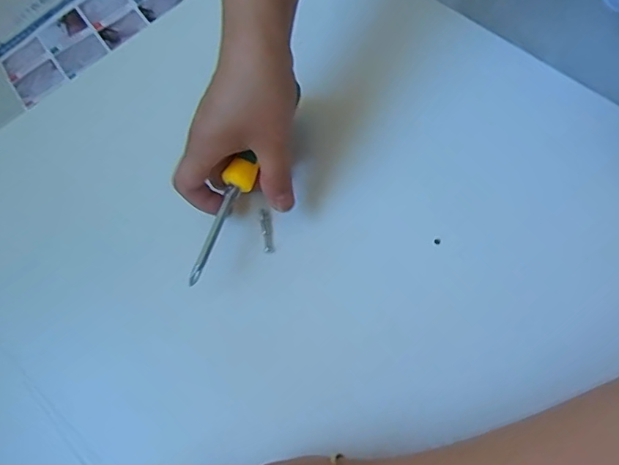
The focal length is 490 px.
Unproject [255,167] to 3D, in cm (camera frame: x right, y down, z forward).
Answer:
(-3.8, -4.6, 35.2)

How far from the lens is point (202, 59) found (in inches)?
19.96

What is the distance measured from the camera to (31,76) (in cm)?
57.0

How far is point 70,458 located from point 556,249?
0.478m

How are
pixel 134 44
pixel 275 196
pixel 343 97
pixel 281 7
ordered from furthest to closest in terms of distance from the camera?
pixel 134 44, pixel 343 97, pixel 275 196, pixel 281 7

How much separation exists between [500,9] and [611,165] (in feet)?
0.774

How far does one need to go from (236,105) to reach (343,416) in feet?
0.989

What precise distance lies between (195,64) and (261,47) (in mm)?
233

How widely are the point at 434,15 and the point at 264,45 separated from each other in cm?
19.2

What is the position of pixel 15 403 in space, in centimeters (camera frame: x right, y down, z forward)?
(-27.1, 15.9, 48.0)

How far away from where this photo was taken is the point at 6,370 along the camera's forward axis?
48.2 cm

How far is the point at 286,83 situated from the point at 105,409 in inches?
14.48

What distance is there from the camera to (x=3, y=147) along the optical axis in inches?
17.50

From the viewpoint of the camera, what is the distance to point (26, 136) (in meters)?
0.449

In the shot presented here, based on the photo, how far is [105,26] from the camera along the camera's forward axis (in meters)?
0.582

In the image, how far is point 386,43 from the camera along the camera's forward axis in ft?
1.357

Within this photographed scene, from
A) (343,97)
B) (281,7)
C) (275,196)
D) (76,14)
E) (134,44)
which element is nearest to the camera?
(281,7)

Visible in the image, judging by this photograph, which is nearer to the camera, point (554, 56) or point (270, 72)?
point (270, 72)

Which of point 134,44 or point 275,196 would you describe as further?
point 134,44

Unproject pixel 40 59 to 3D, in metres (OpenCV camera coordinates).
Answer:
(-0.299, -0.194, 0.577)

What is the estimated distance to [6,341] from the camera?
1.579 feet

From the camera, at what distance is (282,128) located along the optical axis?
319 mm

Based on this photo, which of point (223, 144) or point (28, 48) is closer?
point (223, 144)
